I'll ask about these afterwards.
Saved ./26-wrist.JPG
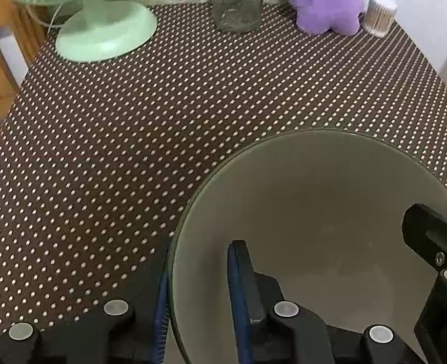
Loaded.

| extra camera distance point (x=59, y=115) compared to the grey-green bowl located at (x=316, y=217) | 9 inches |
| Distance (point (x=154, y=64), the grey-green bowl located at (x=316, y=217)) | 14 inches |
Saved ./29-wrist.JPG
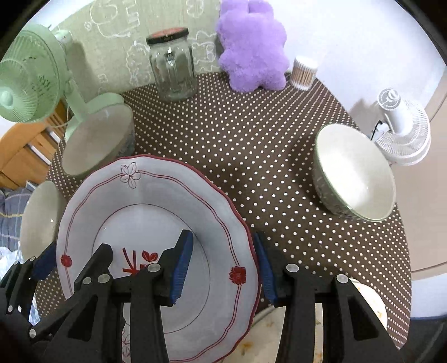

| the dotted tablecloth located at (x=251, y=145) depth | 9 inches |
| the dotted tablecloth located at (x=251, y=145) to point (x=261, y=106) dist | 4 inches |
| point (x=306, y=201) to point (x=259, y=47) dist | 11 inches |
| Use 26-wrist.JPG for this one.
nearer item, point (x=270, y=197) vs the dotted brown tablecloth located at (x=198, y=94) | point (x=270, y=197) |
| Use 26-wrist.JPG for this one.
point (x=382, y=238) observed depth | 5 inches |
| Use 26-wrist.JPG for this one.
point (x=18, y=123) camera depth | 13 inches |
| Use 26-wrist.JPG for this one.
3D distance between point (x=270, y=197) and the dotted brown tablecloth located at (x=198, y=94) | 11 inches |
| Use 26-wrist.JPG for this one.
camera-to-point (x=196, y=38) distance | 18 inches |
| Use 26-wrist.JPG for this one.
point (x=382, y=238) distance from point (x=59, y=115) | 15 inches |
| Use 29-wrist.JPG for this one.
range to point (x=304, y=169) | 9 inches |
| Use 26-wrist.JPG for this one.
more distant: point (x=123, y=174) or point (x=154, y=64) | point (x=154, y=64) |
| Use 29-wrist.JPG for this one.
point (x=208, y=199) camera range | 4 inches |
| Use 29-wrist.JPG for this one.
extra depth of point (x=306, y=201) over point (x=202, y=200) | 3 inches |
